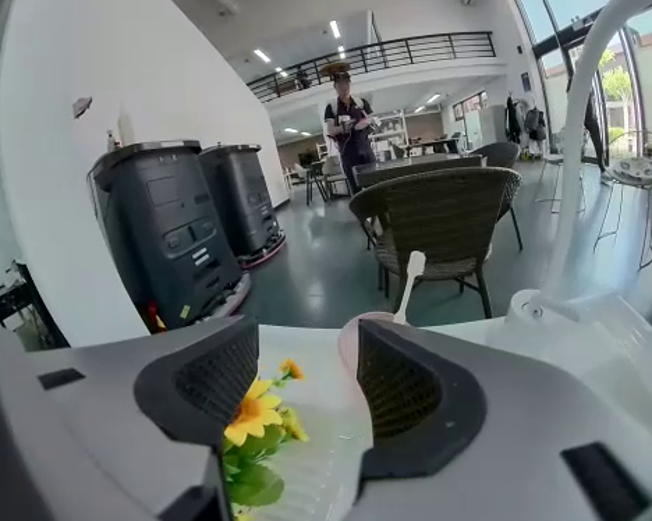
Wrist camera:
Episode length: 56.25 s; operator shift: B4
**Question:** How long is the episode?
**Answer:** 56.25 s

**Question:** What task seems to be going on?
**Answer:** The gripper seems to be reaching toward things on the white surface, perhaps to pick one up.

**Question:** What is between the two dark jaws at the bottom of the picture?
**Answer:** It is a bunch of yellow flowers with green leaves.

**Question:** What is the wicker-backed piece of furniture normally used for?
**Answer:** Sitting on

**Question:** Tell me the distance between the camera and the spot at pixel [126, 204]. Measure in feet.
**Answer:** 2.2 ft.

